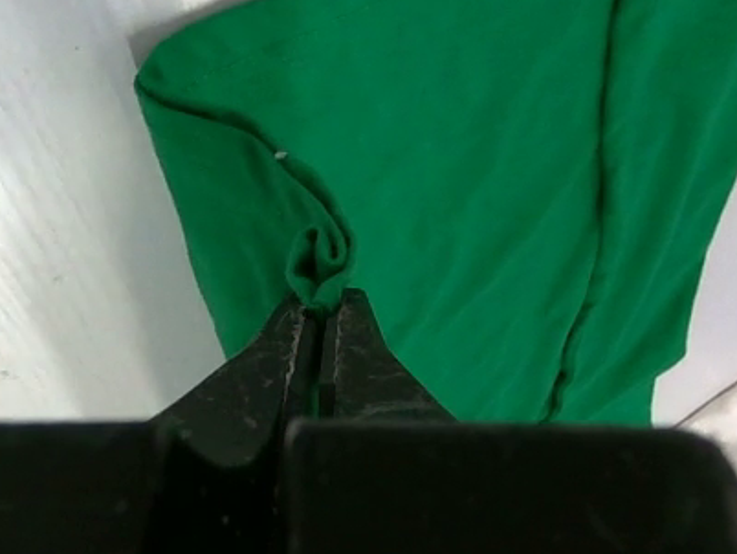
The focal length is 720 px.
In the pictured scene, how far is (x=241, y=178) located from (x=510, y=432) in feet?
0.51

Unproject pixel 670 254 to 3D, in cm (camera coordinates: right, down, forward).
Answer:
(16.2, -1.3, 39.0)

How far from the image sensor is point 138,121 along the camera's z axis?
184 mm

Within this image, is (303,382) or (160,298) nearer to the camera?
(303,382)

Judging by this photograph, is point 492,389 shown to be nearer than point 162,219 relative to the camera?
No

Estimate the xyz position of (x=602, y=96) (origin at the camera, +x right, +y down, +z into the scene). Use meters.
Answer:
(0.088, -0.068, 0.268)

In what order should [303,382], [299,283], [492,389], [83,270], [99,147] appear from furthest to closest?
[492,389]
[83,270]
[99,147]
[299,283]
[303,382]

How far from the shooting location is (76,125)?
17.6cm

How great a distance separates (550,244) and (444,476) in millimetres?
303

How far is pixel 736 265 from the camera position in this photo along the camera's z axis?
47.7 cm

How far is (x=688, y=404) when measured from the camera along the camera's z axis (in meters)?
0.68

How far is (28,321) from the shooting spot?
216mm

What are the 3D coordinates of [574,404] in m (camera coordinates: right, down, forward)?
(0.136, 0.084, 0.486)

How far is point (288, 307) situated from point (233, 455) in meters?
0.07

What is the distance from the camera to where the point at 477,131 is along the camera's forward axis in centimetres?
24.7

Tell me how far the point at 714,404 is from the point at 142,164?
67.5cm

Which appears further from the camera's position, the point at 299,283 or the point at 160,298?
the point at 160,298

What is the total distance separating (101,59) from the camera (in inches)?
6.58

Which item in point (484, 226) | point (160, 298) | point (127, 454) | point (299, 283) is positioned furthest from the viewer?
point (484, 226)

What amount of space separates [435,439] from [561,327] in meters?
0.37

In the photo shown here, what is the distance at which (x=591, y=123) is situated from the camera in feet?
0.91

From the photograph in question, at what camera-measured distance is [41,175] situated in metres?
0.18

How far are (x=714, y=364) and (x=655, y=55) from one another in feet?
1.45
